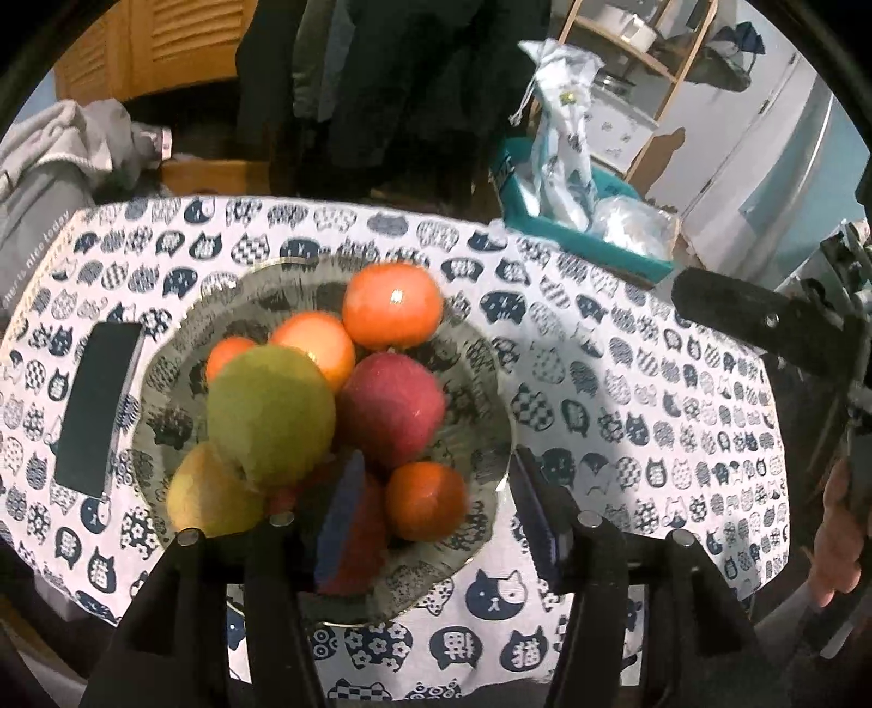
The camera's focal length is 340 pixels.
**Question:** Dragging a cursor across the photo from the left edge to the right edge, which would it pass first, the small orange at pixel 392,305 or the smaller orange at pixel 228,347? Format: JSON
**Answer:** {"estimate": "the smaller orange"}

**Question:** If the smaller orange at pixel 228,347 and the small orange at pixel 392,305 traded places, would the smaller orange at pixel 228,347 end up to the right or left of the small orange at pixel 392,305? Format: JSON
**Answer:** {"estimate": "right"}

